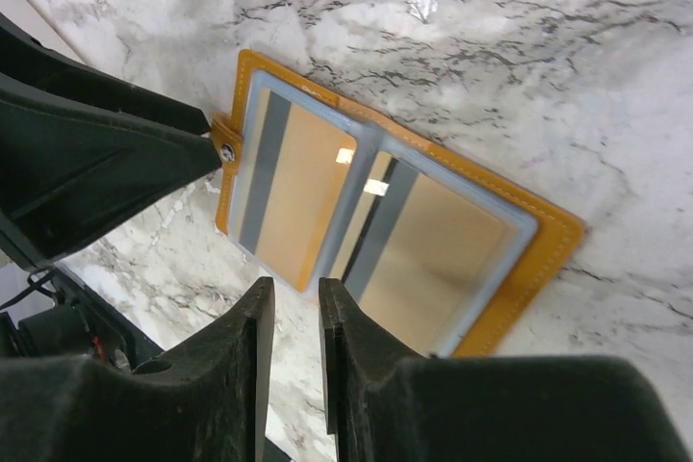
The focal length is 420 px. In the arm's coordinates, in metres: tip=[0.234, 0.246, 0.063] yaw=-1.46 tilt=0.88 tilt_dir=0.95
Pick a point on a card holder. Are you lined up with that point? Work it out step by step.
Card holder: pixel (357, 204)
Where the gripper would land if lowered vertically: (362, 253)
Error right in the picture: about -0.004 m
Error up in the picture: about 0.021 m
Picture right, in the arm's axes = (cos(yaw), sin(yaw)) = (cos(-1.46), sin(-1.46)) = (0.111, -0.994)
Picture up, in the arm's axes = (-sin(yaw), cos(yaw)) = (0.994, 0.111)
Move = error right * picture right + error up * picture up = -0.004 * (0.111, -0.994) + 0.021 * (0.994, 0.111) = (0.020, 0.006) m
Target = tip + move = (0.234, 0.246) + (0.020, 0.006) = (0.254, 0.252) m
Length of the move = sqrt(0.020^2 + 0.006^2) = 0.021 m
Lined up (within 0.02 m)? 0.021 >= 0.02, so no
